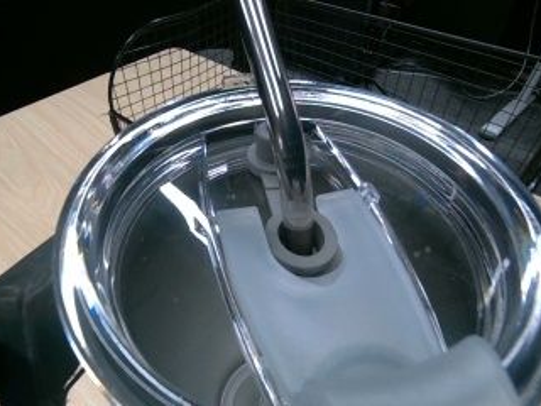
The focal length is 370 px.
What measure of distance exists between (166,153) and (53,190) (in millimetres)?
384

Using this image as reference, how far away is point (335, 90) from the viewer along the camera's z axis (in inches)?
4.06

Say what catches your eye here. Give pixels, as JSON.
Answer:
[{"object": "single metal straw", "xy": [278, 110]}]

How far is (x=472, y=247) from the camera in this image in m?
0.082

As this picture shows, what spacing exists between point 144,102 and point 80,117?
0.092 metres

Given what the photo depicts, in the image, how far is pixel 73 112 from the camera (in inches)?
20.41

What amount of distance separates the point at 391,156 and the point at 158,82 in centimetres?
53.8

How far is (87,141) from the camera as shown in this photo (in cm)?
46.9

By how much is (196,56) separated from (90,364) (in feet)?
2.186

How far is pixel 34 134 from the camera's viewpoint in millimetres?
481

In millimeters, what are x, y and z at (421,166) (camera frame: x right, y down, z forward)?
(38, -9, 94)

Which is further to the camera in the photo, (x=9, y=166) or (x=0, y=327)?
(x=9, y=166)

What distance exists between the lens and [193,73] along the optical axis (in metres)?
0.602

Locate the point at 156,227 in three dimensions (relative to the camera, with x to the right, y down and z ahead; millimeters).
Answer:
(-26, 6, 83)

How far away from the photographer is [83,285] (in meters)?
0.063

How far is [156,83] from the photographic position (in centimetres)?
57.1

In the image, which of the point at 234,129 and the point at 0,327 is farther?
the point at 234,129

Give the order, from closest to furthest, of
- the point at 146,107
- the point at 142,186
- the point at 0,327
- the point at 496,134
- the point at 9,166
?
the point at 0,327 → the point at 142,186 → the point at 9,166 → the point at 146,107 → the point at 496,134
